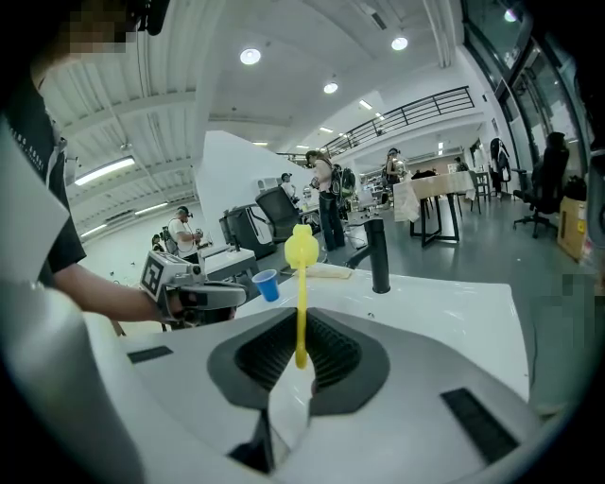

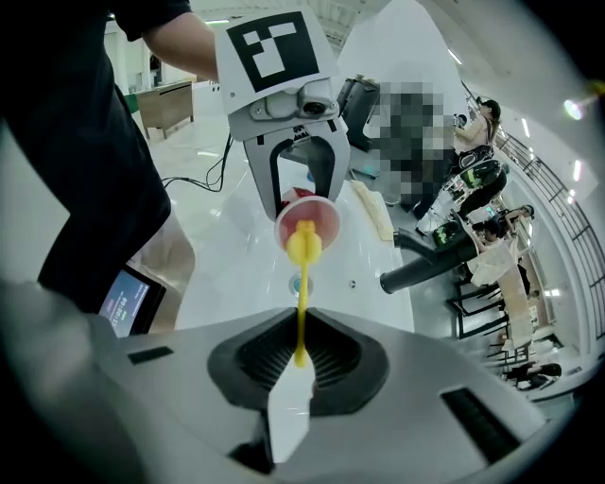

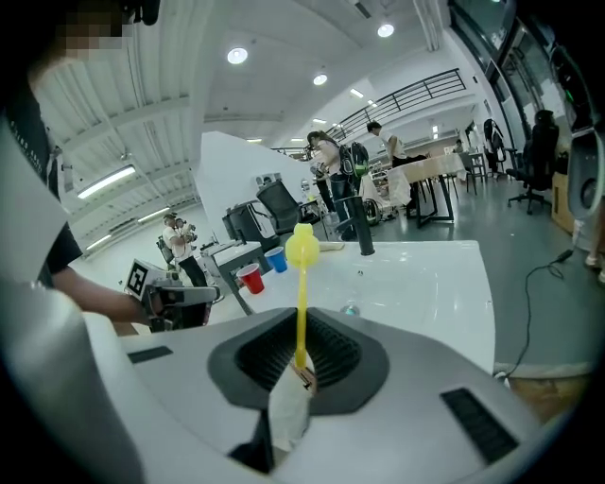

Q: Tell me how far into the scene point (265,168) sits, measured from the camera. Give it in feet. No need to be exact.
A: Point (265,168) sits about 12 feet away.
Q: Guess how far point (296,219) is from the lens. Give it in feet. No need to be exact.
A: Depth: 5 feet.
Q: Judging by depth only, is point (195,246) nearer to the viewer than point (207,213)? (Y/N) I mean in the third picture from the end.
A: Y
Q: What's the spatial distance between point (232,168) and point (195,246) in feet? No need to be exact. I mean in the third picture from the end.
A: Straight line: 7 feet.
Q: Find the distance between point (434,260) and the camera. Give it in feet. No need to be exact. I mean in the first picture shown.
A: Roughly 4 feet.
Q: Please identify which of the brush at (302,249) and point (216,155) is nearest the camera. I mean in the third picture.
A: I'd say the brush at (302,249).
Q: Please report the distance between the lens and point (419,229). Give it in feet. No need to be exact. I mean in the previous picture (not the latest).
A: That's 5 feet.
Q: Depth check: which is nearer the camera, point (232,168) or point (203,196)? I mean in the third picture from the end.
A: Point (203,196).
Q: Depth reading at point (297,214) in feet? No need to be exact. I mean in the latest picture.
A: 5 feet from the camera.
